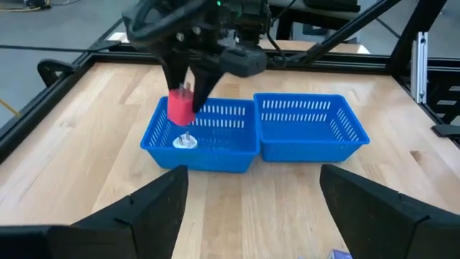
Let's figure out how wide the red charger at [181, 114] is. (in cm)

roughly 3.2cm

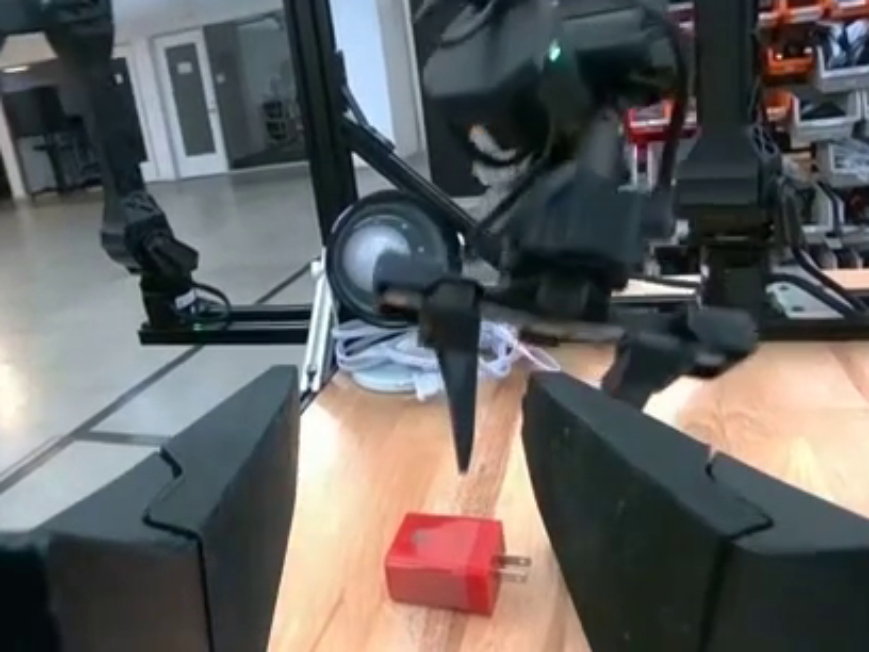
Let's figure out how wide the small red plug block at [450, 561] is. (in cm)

roughly 4.6cm

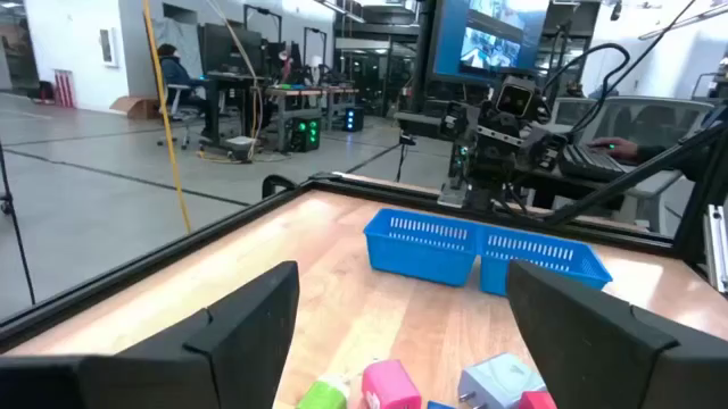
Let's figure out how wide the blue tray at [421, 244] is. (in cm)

roughly 13.9cm

